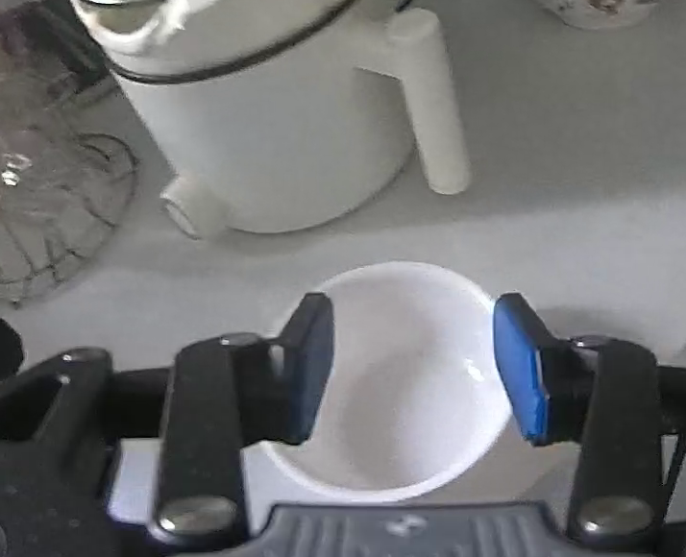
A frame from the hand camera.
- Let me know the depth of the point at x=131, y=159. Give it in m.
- about 0.528 m
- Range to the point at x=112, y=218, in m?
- about 0.491 m
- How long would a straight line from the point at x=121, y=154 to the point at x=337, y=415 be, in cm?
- about 30.1 cm
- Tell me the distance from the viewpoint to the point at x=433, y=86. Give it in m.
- about 0.333 m
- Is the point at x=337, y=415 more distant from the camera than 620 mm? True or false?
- false
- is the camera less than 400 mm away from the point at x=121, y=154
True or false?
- false
